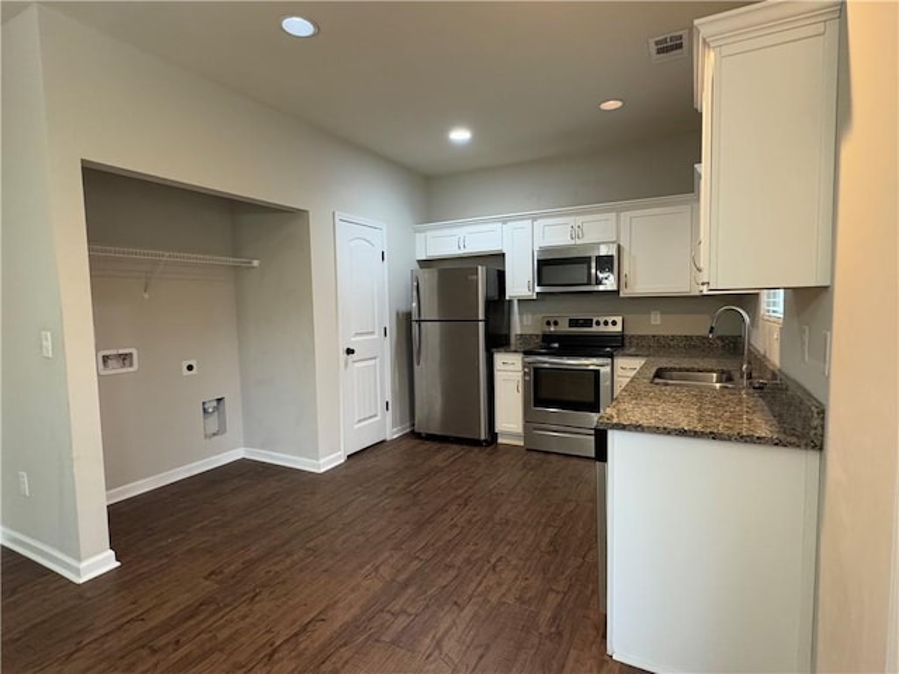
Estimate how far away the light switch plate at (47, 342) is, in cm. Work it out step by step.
Edge pixels: (45, 330), (47, 358)
Real size ~ 13.5 cm
Size in the image = sqrt((47 - 45)**2 + (358 - 330)**2) = 28 px
Focal length ~ 480 px
Distance = focal length * real size / size in the image = 480 * 13.5 / 28 = 231.4 cm
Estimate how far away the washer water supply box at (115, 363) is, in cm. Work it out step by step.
Edge pixels: (97, 363), (138, 359)
Real size ~ 27.4 cm
Size in the image = sqrt((138 - 97)**2 + (363 - 359)**2) = 41 px
Distance = focal length * real size / size in the image = 480 * 27.4 / 41 = 320.8 cm
